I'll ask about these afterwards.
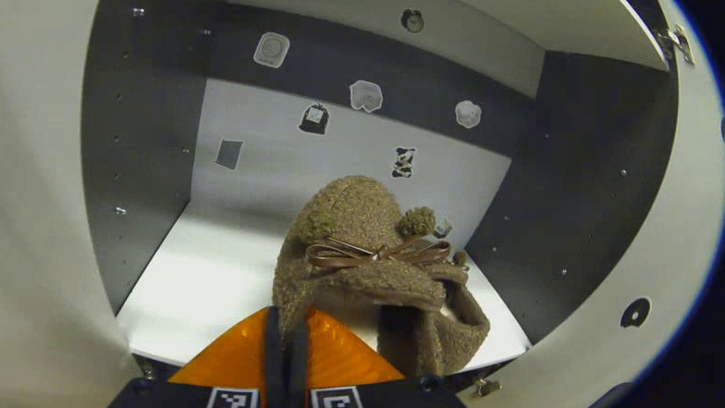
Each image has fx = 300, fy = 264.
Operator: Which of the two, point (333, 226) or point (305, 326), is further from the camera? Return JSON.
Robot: {"estimate": "point (333, 226)"}
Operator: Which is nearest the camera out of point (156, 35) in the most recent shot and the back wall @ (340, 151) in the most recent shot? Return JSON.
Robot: {"estimate": "point (156, 35) in the most recent shot"}
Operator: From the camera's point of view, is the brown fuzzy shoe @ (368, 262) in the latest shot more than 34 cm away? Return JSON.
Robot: {"estimate": false}
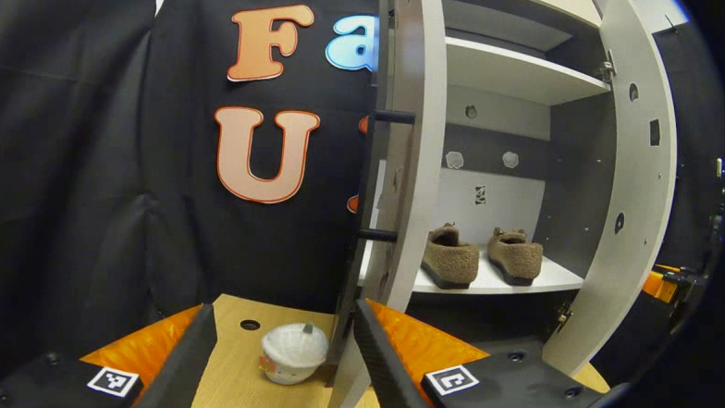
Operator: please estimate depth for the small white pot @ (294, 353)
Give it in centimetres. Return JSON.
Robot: {"estimate_cm": 49.8}
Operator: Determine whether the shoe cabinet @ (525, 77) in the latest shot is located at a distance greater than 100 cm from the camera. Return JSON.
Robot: {"estimate": false}
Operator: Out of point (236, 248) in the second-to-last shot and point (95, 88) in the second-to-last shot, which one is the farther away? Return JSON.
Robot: {"estimate": "point (236, 248) in the second-to-last shot"}
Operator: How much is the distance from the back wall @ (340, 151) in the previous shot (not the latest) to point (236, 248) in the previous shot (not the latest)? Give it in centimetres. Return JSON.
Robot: {"estimate_cm": 22.3}
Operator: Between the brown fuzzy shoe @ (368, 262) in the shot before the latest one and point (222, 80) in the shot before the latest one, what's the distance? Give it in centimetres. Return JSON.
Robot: {"estimate_cm": 34.7}
